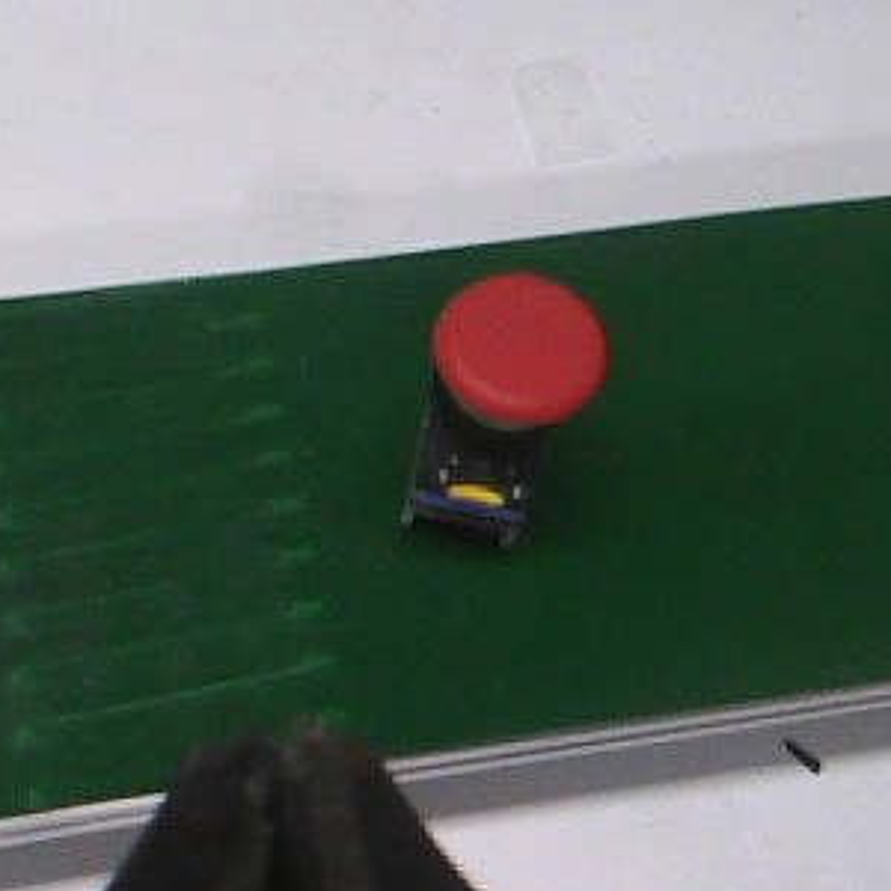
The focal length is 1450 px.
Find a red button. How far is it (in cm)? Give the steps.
Location: (521, 348)
Endpoints: (435, 350), (607, 350)
Span in pixels = 607 - 435 = 172 px
Physical span ≈ 3.9 cm
Depth = focal length × physical span / span in pixels = 1450 × 3.9 / 172 = 32.9 cm
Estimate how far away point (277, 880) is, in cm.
10.9
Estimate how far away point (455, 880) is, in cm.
9.2
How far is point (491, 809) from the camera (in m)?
0.419
